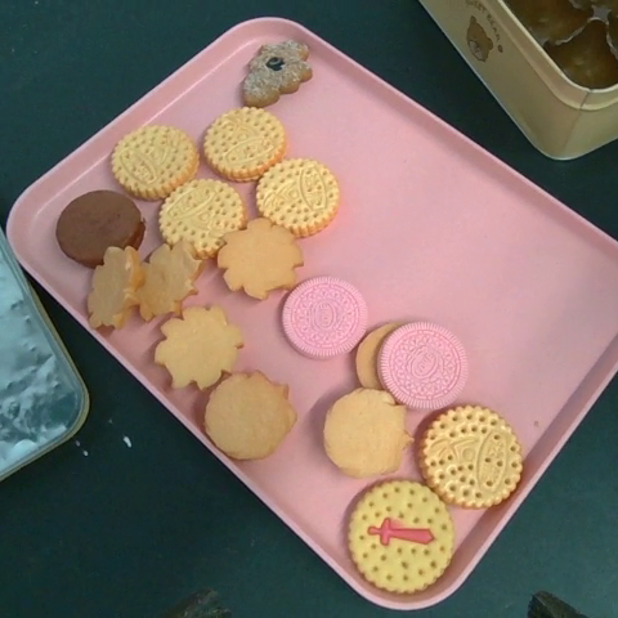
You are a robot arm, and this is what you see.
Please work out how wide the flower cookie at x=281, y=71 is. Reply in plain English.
The width of the flower cookie at x=281, y=71 is 41 mm.
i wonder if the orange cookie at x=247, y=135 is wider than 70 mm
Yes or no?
no
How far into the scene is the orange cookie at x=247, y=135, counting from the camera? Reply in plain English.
The distance between the lens and the orange cookie at x=247, y=135 is 323 mm.
